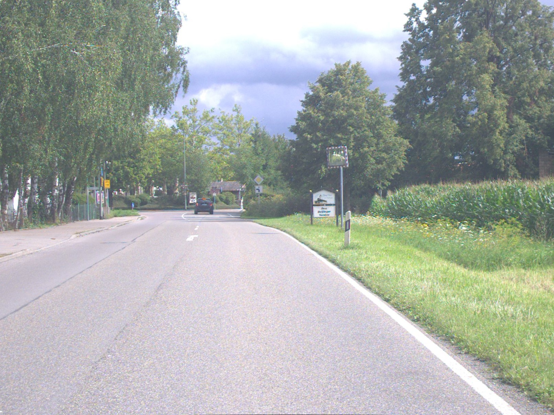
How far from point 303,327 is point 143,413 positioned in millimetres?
4971

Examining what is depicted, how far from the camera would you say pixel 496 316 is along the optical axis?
13.1 m

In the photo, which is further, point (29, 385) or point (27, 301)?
point (27, 301)

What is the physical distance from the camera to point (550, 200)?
34532 mm

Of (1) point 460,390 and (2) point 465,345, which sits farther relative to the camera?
(2) point 465,345

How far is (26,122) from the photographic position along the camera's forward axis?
1546 inches

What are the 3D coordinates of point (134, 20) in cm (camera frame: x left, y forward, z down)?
(486, 4035, -632)

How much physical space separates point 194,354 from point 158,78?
159 ft

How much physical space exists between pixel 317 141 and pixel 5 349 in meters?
66.1

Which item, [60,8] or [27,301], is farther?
[60,8]

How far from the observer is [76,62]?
42.9m

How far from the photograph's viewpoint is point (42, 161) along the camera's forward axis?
1616 inches

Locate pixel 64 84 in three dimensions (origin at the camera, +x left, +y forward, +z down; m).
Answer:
(6.92, 38.72, -3.99)

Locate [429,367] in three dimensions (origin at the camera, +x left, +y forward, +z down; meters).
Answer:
(-1.30, 10.10, 1.35)

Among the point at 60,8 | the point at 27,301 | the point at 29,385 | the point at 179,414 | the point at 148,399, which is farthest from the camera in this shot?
the point at 60,8

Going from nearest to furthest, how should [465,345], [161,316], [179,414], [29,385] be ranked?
[179,414]
[29,385]
[465,345]
[161,316]

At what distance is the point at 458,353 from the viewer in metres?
11.0

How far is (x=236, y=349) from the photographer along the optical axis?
11.0 m

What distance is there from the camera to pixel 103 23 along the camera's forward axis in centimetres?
4106

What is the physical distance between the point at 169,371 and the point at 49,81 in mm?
32115

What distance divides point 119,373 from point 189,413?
1.84 m

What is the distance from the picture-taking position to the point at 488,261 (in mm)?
24451

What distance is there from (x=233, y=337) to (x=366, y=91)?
67202mm
